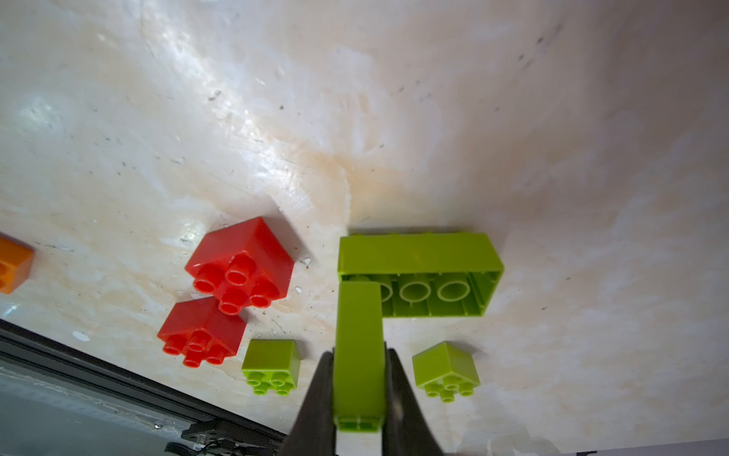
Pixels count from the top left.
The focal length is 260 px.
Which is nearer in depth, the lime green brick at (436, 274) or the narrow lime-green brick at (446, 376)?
the lime green brick
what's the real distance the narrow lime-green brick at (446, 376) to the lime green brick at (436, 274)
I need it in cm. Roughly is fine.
10 cm
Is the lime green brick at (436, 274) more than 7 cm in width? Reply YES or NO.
NO
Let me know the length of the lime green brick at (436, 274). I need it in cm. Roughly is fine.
6 cm
